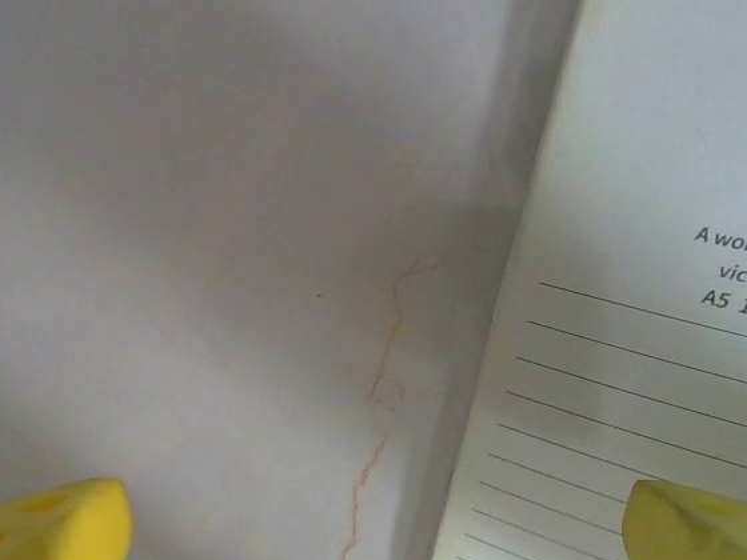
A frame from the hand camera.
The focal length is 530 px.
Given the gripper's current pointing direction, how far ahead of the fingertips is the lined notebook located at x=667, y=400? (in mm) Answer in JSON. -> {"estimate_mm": 12}
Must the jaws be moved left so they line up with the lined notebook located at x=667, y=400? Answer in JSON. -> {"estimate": false}
